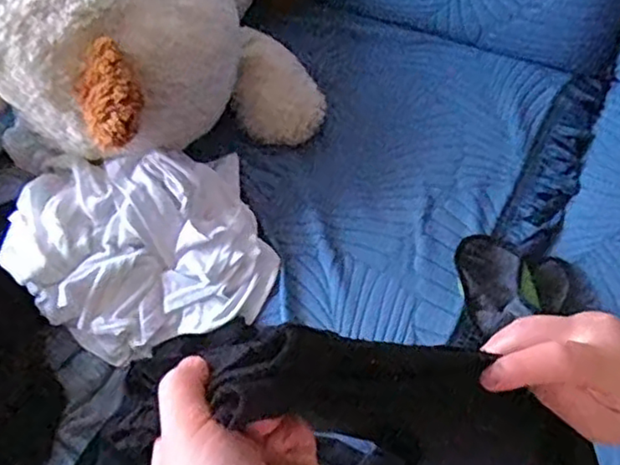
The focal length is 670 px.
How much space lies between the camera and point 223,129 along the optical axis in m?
0.869

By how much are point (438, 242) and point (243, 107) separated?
12.02 inches

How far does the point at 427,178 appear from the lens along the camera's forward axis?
2.722 ft

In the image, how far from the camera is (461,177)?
2.706 feet

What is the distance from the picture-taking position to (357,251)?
0.767 m

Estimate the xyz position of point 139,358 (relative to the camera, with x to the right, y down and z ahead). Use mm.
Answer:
(-179, 133, 718)

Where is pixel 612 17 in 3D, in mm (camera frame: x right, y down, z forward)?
(401, -285, 870)

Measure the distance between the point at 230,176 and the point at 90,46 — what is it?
8.74 inches

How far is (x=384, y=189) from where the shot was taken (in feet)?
2.704

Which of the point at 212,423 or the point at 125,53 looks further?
the point at 125,53

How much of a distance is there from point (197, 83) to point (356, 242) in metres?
0.249

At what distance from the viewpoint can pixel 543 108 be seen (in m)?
0.899

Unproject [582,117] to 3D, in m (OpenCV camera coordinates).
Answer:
(0.378, -0.160, 0.912)

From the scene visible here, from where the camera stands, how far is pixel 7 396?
659 millimetres

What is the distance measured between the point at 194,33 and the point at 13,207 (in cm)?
27.3

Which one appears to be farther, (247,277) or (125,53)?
(247,277)

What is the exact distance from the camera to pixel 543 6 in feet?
2.871

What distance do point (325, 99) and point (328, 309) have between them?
0.312 metres

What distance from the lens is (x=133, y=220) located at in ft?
2.406

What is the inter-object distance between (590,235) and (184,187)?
18.65 inches

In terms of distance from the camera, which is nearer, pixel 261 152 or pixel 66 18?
pixel 66 18

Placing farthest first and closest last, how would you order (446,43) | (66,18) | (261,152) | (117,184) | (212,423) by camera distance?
1. (446,43)
2. (261,152)
3. (117,184)
4. (66,18)
5. (212,423)

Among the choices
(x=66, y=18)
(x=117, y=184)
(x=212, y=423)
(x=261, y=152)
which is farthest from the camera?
(x=261, y=152)
